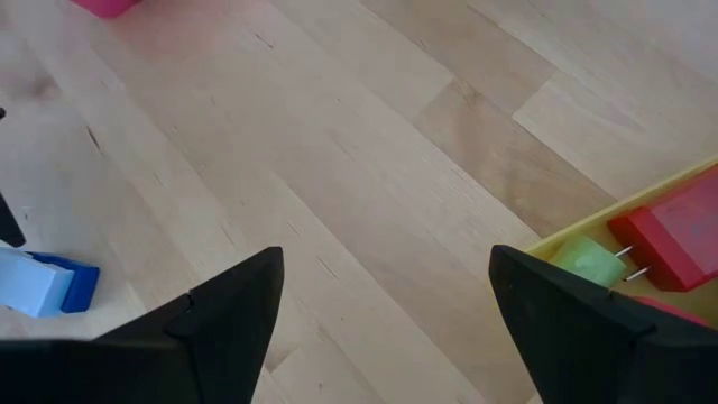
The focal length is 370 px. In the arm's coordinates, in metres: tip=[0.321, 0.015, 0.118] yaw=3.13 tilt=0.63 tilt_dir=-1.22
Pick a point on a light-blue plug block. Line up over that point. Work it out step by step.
Light-blue plug block: pixel (36, 282)
Going straight down, the gripper lands at: (425, 275)
Gap right in the image ≈ -0.268 m
Gap up in the image ≈ -0.005 m
Image right, in the arm's axes = (cos(yaw), sin(yaw)) = (cos(3.13), sin(3.13)) = (-1.000, 0.012)
Image up, in the arm's axes = (-sin(yaw), cos(yaw)) = (-0.012, -1.000)
Move = gap right × image right + gap up × image up = -0.268 × (-1.000, 0.012) + (-0.005) × (-0.012, -1.000) = (0.268, 0.002) m
Target = tip + move = (0.321, 0.015) + (0.268, 0.002) = (0.589, 0.017) m
Distance to move = √(0.268² + 0.002²) = 0.268 m
Lined up to begin with (within 0.02 m)? 0.268 ≥ 0.02, so no
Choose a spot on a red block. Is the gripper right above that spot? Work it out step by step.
Red block: pixel (669, 229)
Going straight down, the gripper lands at: (425, 275)
Gap right in the image ≈ 0.126 m
Gap up in the image ≈ 0.022 m
Image right, in the arm's axes = (cos(yaw), sin(yaw)) = (cos(3.13), sin(3.13)) = (-1.000, 0.012)
Image up, in the arm's axes = (-sin(yaw), cos(yaw)) = (-0.012, -1.000)
Move = gap right × image right + gap up × image up = 0.126 × (-1.000, 0.012) + 0.022 × (-0.012, -1.000) = (-0.126, -0.020) m
Target = tip + move = (0.321, 0.015) + (-0.126, -0.020) = (0.195, -0.005) m
Distance to move = √((-0.126)² + (-0.020)²) = 0.128 m
Lined up (within 0.02 m)? 0.128 ≥ 0.02, so no
